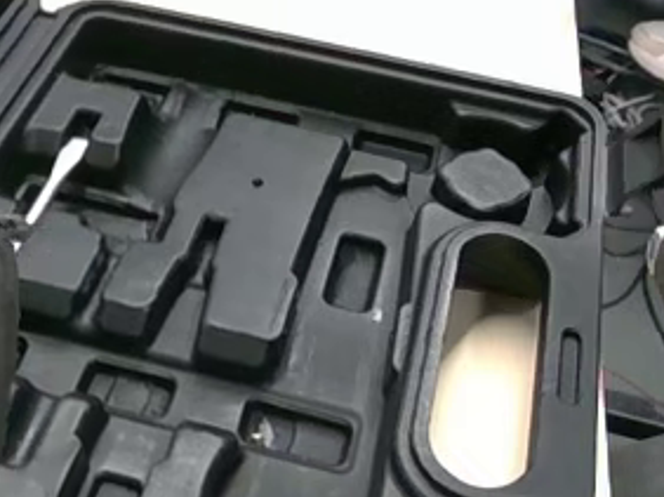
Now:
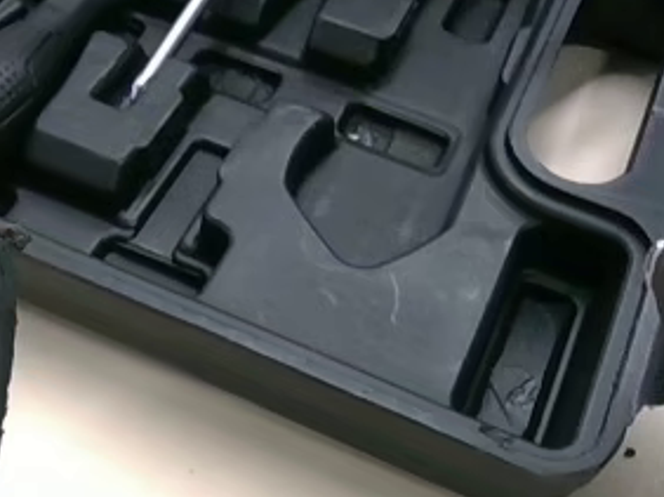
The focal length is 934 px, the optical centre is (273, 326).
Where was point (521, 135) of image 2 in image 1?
[424, 437]
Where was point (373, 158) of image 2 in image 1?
[279, 465]
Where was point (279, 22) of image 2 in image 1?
[164, 322]
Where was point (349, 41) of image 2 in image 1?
[238, 344]
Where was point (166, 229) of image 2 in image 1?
out of view
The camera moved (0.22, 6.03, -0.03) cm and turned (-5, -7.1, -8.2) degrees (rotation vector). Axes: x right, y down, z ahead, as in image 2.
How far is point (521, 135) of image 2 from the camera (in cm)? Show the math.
Same point in image 1: (424, 437)
Lens distortion: small
Without the rotation = (424, 437) rotated by (5, 7.1, 8.2) degrees = (532, 386)
Parallax in y = 386 − 135 = 251 px
Pixels from centre = 386 − 326 = 60 px
Depth = (focal length × move down − pixels from centre × move ahead) ÷ parallax = (934 × 6.03 − 60 × (-0.03)) ÷ 251 = (5632.02 − (-1.8)) ÷ 251 = 5633.82 ÷ 251 = 22.4 cm
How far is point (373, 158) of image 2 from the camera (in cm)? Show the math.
Same point in image 1: (279, 465)
Lens distortion: small
Without the rotation = (279, 465) rotated by (5, 7.1, 8.2) degrees = (380, 391)
Parallax in y = 391 − 158 = 233 px
Pixels from centre = 391 − 326 = 65 px
Depth = (focal length × move down − pixels from centre × move ahead) ÷ parallax = (934 × 6.03 − 65 × (-0.03)) ÷ 233 = (5632.02 − (-1.95)) ÷ 233 = 5633.97 ÷ 233 = 24.2 cm
